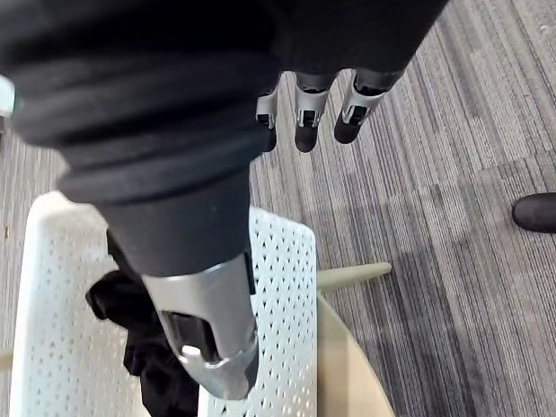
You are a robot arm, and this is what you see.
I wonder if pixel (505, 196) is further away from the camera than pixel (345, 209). no
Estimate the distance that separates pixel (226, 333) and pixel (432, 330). 24.0 inches
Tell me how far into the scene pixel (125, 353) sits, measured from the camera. 11.3 inches
